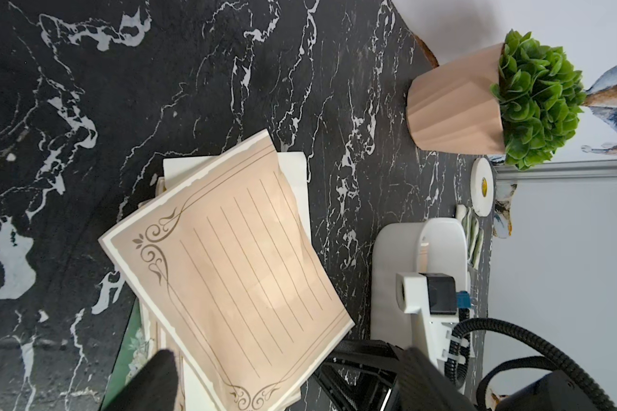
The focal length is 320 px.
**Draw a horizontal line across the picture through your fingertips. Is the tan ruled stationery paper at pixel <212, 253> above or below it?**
In the picture, the tan ruled stationery paper at pixel <212, 253> is above the fingertips.

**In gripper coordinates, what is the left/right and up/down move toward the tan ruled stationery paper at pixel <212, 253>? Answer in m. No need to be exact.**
It's 0.05 m to the left and 0.05 m down in the gripper's frame.

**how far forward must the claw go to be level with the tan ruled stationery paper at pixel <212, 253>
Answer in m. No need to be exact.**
0.11 m in the pointing direction.

